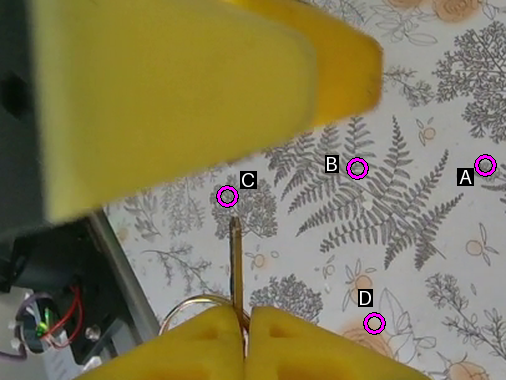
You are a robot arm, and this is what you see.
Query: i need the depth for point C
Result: 38.9 centimetres
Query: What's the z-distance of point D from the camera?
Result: 28.9 centimetres
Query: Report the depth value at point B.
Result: 32.3 centimetres
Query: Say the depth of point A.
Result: 27.3 centimetres
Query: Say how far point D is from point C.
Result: 15.2 centimetres
